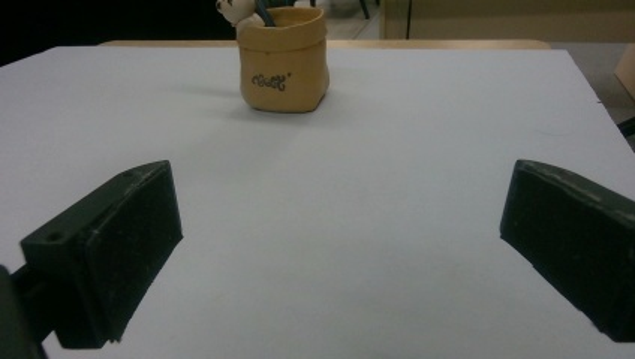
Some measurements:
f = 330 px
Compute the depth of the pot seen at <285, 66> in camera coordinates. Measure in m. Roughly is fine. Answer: 0.27 m
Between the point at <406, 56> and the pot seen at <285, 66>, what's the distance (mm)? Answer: 183 mm
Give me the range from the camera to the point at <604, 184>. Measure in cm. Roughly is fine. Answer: 19 cm
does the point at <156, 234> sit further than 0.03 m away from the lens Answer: yep
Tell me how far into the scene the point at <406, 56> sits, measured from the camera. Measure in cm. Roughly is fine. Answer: 39 cm
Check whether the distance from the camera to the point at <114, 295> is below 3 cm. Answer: nope
